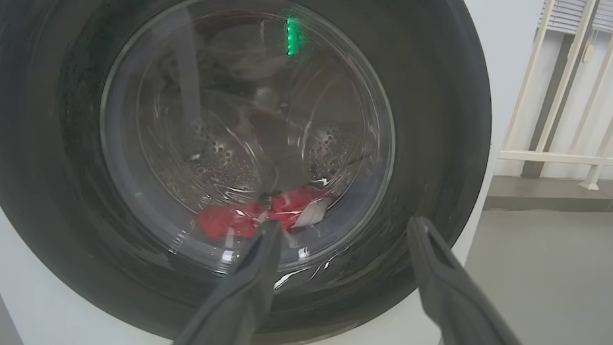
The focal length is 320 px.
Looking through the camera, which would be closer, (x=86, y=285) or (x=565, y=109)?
(x=86, y=285)

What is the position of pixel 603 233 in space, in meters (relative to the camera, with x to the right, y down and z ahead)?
(1.147, 0.239, 1.076)

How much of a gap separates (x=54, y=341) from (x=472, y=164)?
0.543m

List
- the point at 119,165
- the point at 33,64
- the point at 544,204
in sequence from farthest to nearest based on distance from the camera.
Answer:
the point at 544,204, the point at 119,165, the point at 33,64

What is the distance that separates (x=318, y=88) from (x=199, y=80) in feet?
0.416

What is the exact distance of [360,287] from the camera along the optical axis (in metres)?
0.368

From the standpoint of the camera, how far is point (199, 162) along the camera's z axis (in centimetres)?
41.8

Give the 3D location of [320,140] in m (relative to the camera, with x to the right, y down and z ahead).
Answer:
(0.019, -0.039, 0.405)

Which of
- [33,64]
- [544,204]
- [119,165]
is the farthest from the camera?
[544,204]

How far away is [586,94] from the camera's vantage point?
49.98 inches

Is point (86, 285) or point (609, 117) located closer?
point (86, 285)

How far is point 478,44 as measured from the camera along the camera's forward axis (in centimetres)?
26.5

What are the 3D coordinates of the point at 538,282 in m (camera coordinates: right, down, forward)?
(0.666, 0.319, 0.828)

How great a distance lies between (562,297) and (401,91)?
2.870ft

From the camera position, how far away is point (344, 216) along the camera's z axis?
419mm

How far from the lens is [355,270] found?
0.372 metres

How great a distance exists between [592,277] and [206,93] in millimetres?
1160

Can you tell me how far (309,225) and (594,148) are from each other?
166.0cm

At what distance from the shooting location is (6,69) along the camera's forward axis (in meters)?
0.265

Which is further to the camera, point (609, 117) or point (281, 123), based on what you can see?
point (609, 117)

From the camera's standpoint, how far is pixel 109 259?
1.128 feet

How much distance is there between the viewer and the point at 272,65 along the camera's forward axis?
1.142 feet

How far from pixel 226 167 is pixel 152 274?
0.147m
